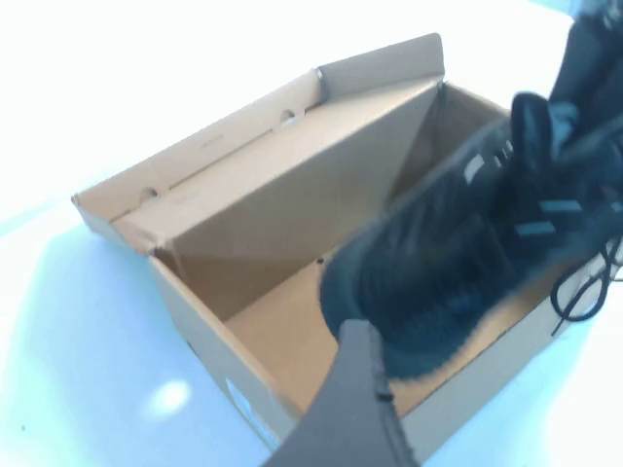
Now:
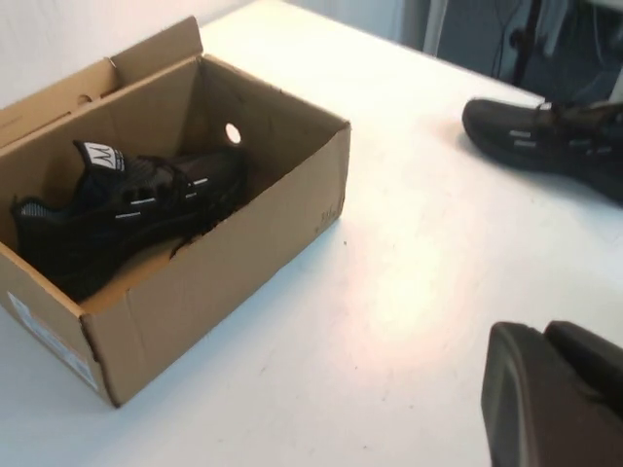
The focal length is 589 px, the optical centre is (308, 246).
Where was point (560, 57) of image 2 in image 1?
out of view
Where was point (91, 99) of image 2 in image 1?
[293, 114]
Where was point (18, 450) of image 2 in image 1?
out of view
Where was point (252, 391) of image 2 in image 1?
out of view
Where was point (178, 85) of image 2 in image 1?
[413, 115]
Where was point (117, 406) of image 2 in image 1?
out of view
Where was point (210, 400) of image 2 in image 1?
out of view
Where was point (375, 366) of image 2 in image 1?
out of view
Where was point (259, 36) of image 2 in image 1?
[470, 36]
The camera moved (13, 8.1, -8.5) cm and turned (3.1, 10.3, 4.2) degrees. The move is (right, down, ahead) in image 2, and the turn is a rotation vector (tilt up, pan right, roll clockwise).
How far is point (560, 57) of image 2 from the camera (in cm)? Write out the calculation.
Same point in image 1: out of view, so can't triangulate
Depth ≈ 120.6 cm
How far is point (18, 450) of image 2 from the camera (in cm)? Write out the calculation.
Same point in image 1: out of view, so can't triangulate
Depth ≈ 46.9 cm
